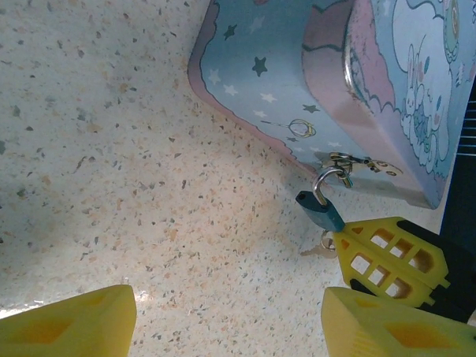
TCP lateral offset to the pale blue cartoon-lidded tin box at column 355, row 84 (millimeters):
right: 38
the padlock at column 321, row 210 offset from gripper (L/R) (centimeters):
right: 5
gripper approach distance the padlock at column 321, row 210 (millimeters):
87
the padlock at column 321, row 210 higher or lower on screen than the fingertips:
higher
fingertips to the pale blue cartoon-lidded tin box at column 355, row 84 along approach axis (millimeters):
29
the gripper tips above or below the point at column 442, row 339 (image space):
above
